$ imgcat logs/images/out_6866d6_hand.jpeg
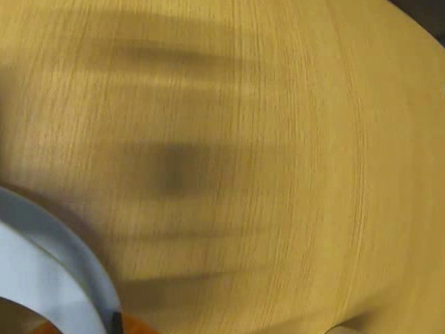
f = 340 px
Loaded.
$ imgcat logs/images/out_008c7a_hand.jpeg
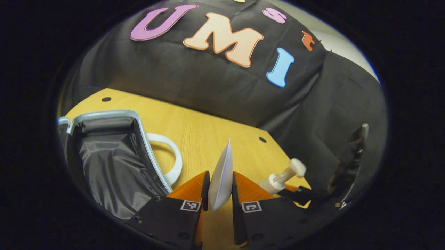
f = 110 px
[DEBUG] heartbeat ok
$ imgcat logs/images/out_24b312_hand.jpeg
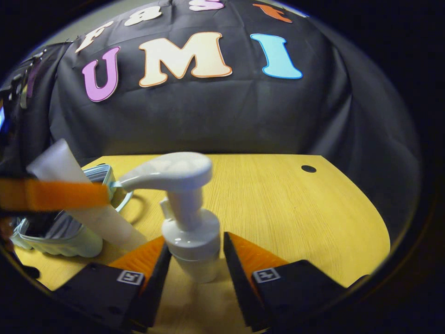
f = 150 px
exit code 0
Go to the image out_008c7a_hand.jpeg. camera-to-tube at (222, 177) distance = 9.7 cm
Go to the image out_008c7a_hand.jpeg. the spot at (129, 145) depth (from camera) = 20.1 cm
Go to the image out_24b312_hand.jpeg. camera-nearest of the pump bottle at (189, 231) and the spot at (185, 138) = The pump bottle at (189, 231)
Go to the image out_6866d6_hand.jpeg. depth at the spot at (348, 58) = 31.1 cm
